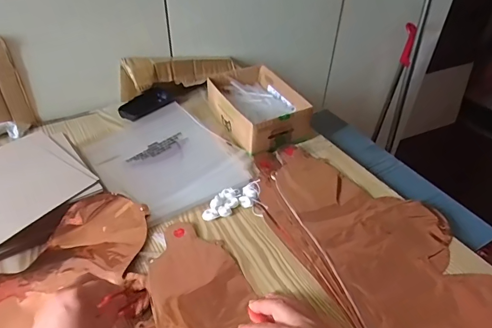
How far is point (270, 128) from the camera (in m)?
0.67
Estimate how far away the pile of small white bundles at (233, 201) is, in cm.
55.1
